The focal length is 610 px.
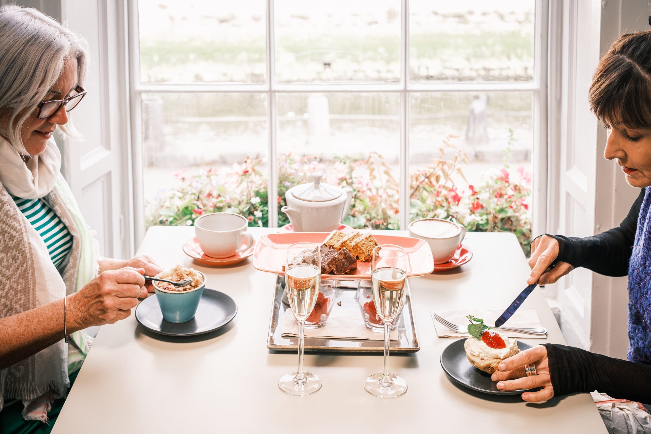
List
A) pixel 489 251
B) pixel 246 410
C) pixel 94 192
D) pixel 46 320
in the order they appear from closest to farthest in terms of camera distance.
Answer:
pixel 246 410
pixel 46 320
pixel 489 251
pixel 94 192

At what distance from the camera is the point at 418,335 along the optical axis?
140cm

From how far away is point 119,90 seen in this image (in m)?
2.98

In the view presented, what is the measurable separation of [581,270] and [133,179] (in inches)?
87.0

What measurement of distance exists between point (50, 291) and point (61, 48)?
60 centimetres

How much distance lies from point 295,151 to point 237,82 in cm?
45

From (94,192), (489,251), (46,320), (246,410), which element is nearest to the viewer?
(246,410)

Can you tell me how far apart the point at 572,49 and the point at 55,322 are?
7.87ft

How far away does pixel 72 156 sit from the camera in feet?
7.91

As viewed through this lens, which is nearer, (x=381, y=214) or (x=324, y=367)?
(x=324, y=367)

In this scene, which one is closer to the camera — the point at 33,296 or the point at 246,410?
the point at 246,410

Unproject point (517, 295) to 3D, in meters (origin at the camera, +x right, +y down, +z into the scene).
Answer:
(0.51, 0.21, 1.60)

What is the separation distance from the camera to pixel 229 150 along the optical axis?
3125mm

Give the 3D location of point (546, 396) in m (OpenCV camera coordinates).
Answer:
(0.41, 0.33, 1.13)

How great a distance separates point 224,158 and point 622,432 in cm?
227

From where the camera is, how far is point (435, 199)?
10.1 feet

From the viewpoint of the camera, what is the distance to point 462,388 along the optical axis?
1.19 m

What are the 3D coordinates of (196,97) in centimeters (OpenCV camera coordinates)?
(-65, -61, 308)

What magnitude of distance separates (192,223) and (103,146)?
0.59 metres

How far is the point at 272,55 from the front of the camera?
299 centimetres

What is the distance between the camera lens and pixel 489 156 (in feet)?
10.0

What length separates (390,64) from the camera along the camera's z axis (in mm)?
2988

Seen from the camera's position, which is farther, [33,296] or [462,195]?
[462,195]
